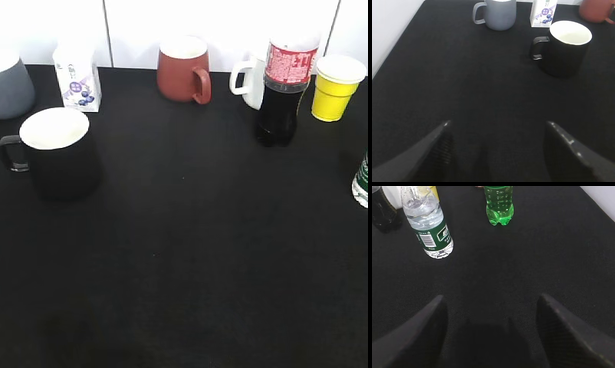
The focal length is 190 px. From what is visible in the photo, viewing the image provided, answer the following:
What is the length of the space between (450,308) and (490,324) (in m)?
0.07

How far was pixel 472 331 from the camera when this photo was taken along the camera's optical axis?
27.3cm

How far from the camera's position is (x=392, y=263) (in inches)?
14.21

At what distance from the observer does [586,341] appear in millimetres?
71

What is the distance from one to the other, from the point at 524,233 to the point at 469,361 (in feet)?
0.85

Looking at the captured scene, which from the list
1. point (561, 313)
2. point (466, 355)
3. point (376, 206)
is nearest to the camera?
point (561, 313)

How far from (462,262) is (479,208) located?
0.17 meters

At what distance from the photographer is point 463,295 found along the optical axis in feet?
1.01

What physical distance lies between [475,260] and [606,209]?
329mm

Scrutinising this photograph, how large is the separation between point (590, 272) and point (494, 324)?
18.6 centimetres

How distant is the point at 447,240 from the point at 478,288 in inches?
4.19

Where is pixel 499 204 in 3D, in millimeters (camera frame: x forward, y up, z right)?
(368, 129, 10)

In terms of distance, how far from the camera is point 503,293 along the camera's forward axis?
0.31 meters

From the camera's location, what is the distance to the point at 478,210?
0.45 metres

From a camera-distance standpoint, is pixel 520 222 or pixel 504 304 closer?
pixel 504 304

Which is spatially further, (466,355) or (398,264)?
(398,264)

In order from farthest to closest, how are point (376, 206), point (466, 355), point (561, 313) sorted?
point (376, 206), point (466, 355), point (561, 313)

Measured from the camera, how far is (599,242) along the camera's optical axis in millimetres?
358

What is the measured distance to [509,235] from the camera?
386 mm

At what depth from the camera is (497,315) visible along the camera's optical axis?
28.5 cm

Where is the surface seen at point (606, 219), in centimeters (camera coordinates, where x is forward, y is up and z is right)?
(39.9, 10.7, 23.8)

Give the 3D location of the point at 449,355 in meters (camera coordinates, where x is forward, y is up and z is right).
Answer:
(0.255, -0.117, -0.061)

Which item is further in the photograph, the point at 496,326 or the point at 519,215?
the point at 519,215
